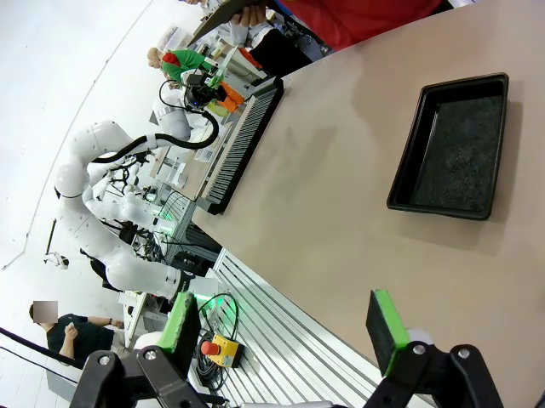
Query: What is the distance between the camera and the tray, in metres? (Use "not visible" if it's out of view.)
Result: 0.32
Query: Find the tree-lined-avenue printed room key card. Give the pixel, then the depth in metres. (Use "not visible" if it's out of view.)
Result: not visible
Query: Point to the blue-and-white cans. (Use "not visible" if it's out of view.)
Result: not visible
